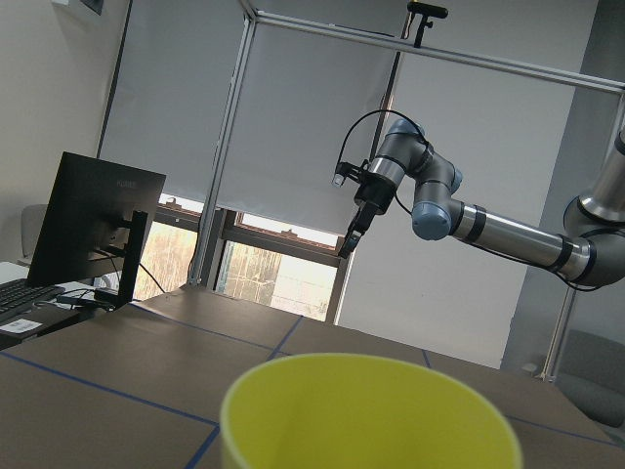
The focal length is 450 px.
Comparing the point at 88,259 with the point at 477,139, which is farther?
the point at 477,139

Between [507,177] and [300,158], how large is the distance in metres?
0.981

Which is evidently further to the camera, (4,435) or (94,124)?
(94,124)

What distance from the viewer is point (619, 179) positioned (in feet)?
2.910

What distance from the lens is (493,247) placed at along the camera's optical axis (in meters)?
0.930

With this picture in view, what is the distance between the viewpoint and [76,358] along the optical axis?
806mm

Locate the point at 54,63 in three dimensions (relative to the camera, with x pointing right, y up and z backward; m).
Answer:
(-1.326, 0.890, -2.318)

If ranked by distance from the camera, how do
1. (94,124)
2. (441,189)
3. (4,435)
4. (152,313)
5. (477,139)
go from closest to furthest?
1. (4,435)
2. (441,189)
3. (152,313)
4. (477,139)
5. (94,124)

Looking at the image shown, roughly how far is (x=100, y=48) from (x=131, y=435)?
8.537 ft

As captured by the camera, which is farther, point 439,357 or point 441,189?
point 439,357

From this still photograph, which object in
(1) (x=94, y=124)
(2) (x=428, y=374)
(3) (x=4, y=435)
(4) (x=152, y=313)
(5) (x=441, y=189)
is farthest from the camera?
(1) (x=94, y=124)

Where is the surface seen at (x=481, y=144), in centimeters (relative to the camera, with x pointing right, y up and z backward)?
(80.1, 43.6, -214.5)

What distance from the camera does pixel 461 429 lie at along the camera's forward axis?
13.3cm

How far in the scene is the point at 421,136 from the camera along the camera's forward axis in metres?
0.956

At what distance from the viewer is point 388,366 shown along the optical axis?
0.149m

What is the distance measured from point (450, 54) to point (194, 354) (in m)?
1.281

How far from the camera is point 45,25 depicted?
7.245 feet

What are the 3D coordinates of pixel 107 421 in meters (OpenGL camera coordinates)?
(-0.289, -0.262, -0.639)

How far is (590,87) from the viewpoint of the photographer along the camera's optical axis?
59.04 inches

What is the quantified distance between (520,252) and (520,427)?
0.344 metres

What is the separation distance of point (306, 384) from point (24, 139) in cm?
257.9

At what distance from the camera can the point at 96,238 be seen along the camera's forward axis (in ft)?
3.769

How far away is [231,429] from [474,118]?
7.379 feet
